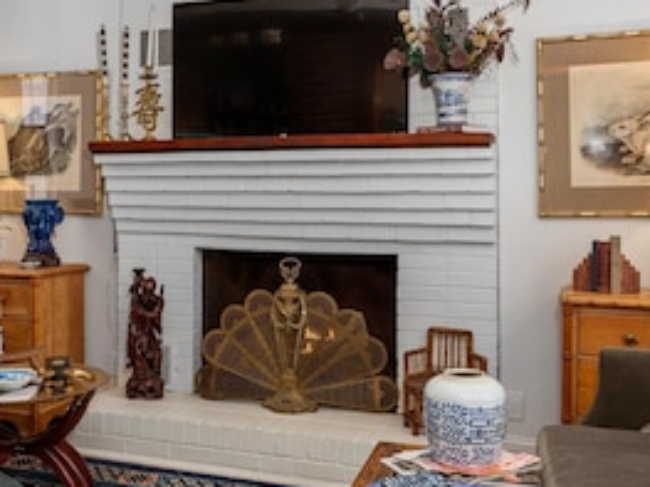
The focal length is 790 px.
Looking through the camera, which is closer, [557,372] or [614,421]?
[614,421]

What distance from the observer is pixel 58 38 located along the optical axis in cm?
428

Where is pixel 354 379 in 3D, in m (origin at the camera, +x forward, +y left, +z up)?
(3.70, -0.13, -0.63)

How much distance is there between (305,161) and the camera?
11.8 feet

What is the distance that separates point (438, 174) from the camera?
3.47 meters

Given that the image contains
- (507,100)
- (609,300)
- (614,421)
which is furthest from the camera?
(507,100)

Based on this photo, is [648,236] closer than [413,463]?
No

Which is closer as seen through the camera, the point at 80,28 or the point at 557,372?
the point at 557,372

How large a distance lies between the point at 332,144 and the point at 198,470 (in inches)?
59.8

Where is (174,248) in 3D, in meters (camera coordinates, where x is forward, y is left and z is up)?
(3.98, 0.77, -0.03)

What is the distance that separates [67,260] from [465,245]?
7.07ft

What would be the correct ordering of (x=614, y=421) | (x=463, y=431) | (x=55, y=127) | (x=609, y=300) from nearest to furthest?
(x=463, y=431) → (x=614, y=421) → (x=609, y=300) → (x=55, y=127)

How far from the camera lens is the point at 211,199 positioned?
383 cm

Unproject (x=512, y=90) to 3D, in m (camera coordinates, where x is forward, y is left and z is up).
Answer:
(3.60, -0.84, 0.69)

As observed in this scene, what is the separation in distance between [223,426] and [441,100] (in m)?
1.68

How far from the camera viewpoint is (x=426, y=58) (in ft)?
11.2

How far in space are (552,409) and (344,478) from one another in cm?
102

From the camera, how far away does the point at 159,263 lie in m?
4.01

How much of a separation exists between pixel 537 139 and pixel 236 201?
1412mm

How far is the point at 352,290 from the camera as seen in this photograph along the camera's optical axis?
3.82 metres

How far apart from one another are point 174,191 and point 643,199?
7.02ft

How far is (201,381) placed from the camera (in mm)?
3863

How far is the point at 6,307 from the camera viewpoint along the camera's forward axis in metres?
3.87
